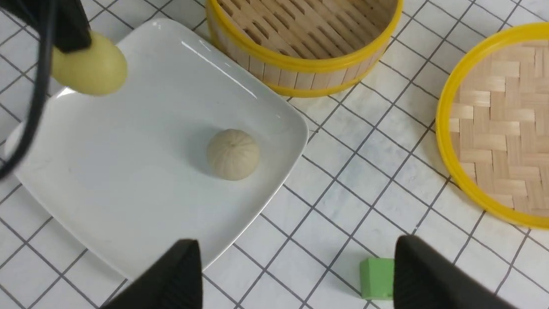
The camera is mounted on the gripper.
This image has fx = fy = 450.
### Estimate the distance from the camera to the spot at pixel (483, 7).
About 59.1 cm.

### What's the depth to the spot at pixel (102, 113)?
About 48.7 cm.

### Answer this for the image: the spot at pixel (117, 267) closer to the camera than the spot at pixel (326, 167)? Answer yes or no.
Yes.

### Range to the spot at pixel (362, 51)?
About 46.9 cm.

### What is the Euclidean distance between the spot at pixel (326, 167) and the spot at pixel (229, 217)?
About 11.6 cm.

